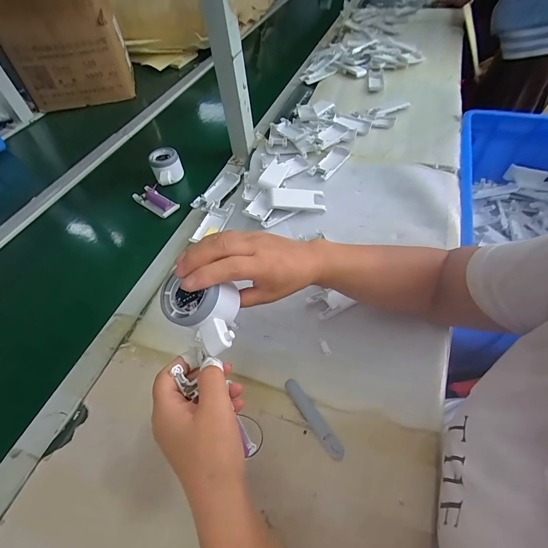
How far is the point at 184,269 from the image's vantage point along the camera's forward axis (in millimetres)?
277

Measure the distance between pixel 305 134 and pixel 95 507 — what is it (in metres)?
0.684

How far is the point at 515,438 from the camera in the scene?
22.9cm

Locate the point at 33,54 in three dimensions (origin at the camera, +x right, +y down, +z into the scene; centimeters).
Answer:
(-60.5, -55.2, 80.2)

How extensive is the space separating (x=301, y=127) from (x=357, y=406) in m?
0.574

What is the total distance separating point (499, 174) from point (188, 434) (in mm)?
905

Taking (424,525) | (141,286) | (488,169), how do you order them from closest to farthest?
(424,525) < (141,286) < (488,169)

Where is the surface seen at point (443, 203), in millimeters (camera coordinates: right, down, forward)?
(285, -119, 534)

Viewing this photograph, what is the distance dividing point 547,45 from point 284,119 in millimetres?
864

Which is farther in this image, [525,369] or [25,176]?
[25,176]

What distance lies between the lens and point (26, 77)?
83.6cm

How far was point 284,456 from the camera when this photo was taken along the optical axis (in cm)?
34.0

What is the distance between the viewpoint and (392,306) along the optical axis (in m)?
0.393

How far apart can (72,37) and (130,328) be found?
0.811 metres

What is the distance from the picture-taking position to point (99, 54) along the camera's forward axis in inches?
32.98

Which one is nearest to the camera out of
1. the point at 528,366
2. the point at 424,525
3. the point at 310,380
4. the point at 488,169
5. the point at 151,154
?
the point at 528,366

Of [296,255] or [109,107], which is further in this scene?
[109,107]

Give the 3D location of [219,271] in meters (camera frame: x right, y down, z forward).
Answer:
(-0.046, -0.002, 0.269)

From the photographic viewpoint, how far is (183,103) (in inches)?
41.47

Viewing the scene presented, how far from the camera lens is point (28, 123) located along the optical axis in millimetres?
886

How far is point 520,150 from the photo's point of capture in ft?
2.441

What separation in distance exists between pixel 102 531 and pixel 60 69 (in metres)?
1.029

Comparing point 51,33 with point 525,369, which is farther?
point 51,33
